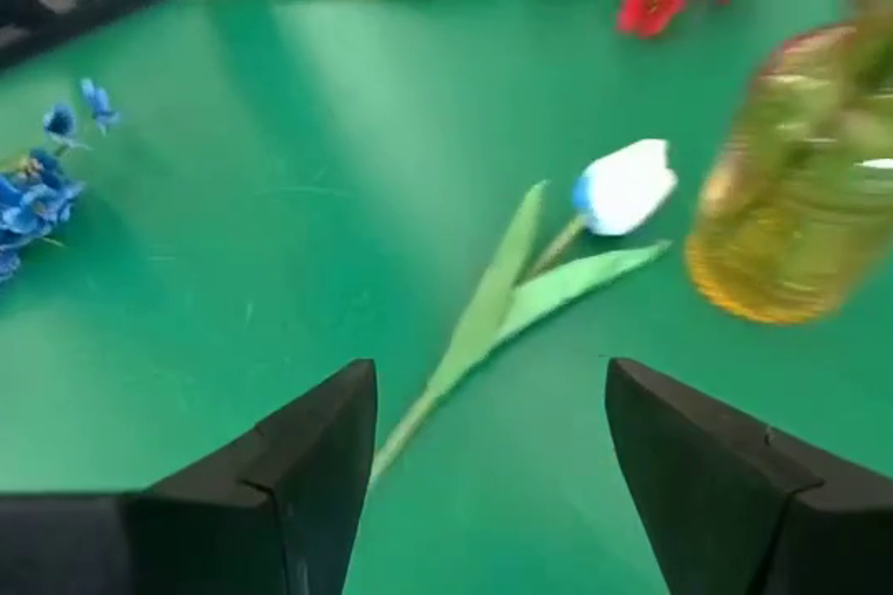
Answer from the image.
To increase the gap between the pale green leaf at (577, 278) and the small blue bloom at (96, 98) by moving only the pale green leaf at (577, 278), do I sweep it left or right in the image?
right
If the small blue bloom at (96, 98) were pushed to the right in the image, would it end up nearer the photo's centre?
yes
